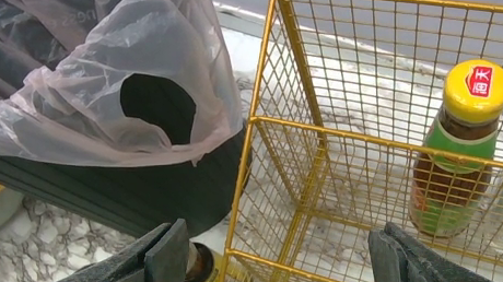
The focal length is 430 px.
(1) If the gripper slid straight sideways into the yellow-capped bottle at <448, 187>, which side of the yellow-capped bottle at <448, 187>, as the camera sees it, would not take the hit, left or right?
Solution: Right
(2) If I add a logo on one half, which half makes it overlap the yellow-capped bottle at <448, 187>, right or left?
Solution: Right
